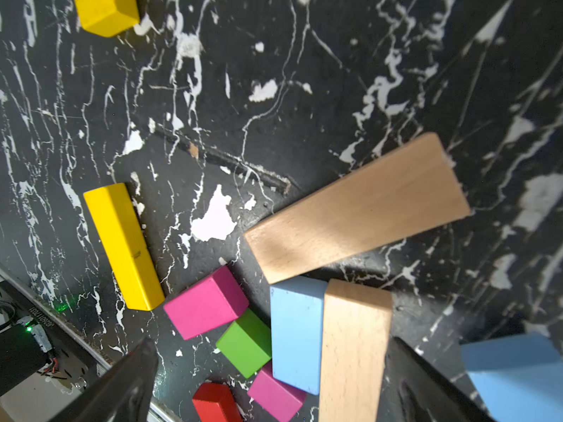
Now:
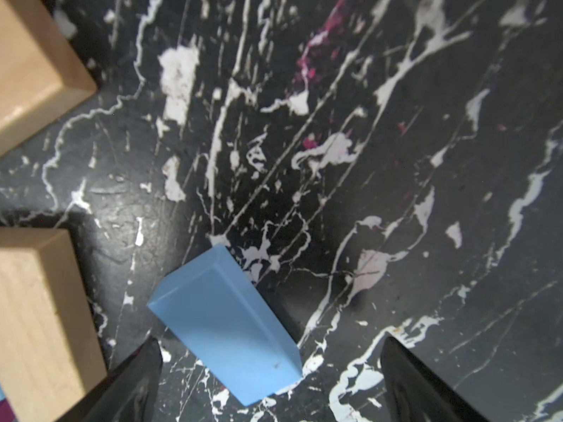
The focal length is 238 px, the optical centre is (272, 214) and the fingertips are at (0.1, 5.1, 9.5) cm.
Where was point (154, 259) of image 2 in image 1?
[457, 329]
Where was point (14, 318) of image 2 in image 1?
[354, 348]
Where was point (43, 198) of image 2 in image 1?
[380, 268]
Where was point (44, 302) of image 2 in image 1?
[381, 345]
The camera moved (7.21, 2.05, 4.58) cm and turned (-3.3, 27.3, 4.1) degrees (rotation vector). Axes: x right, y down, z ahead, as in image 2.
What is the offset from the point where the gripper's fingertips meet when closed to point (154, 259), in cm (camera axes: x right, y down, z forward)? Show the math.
Match in image 1: (457, 329)
Lens distortion: small
Without the rotation = (457, 329) rotated by (3.3, -27.3, -4.1) degrees = (320, 285)
Shift in x = 320 - 154 = 166 px
Pixels from centre = 320 - 272 = 48 px
Depth = (focal length × move right - pixels from centre × move ahead) / shift = (238 × 7.21 - 48 × 4.58) / 166 = (1715.98 - 219.84) / 166 = 1496.14 / 166 = 9.0 cm
Right of the camera = (x - centre x) × depth / focal length = (154 - 272) × 9.0 / 238 = -4.5 cm
Down from the camera = (y - centre y) × depth / focal length = (259 - 214) × 9.0 / 238 = 1.7 cm
From the fingertips = (right, down, depth) - fingertips = (-4.5, 1.7, 9.0) - (0.1, 5.1, 9.5) = (-4.6, -3.4, -0.5) cm
Is that point where the fingertips would close? no
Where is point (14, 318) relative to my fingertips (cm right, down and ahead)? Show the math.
Match in image 1: (354, 348)
Lens distortion: small
Without the rotation = (354, 348) rotated by (3.3, -27.3, -4.1) degrees = (245, 322)
Shift in x = 245 - 14 = 231 px
Pixels from centre = 245 - 272 = -27 px
Depth = (focal length × move right - pixels from centre × move ahead) / shift = (238 × 7.21 - (-27) × 4.58) / 231 = (1715.98 - (-123.66)) / 231 = 1839.64 / 231 = 8.0 cm
Right of the camera ≈ -8.7 cm
Down from the camera ≈ 3.3 cm
From the fingertips = (right, down, depth) - fingertips = (-8.7, 3.3, 8.0) - (0.1, 5.1, 9.5) = (-8.8, -1.8, -1.5) cm
Is that point where the fingertips would close? no
